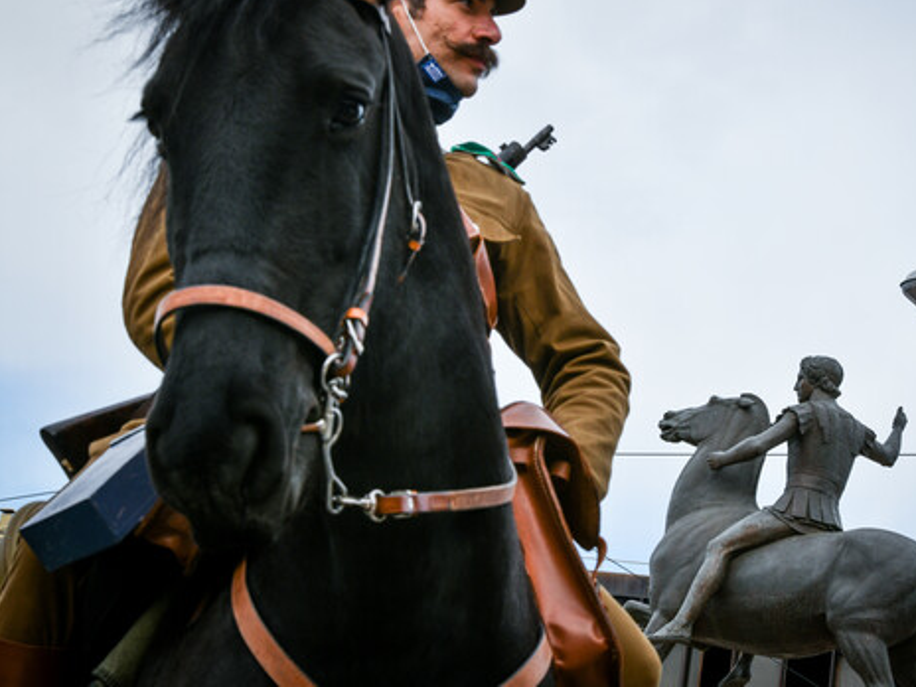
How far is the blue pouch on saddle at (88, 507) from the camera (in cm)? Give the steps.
Opposite edges: (23, 540), (144, 430)
Real span ≈ 28.0 cm
Apparent span = √((144 − 23)² + (540 − 430)²) = 164 px
Focal length ≈ 1240 px
Distance = focal length × real span / apparent span = 1240 × 28.0 / 164 = 211.7 cm
